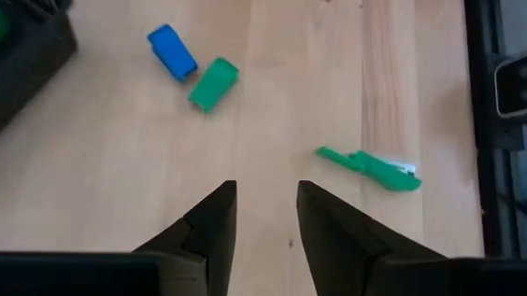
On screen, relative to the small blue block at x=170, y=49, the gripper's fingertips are lower.
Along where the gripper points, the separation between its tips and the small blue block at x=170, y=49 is 5 in.
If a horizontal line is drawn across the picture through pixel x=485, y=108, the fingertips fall below it.
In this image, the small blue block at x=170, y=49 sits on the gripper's left.
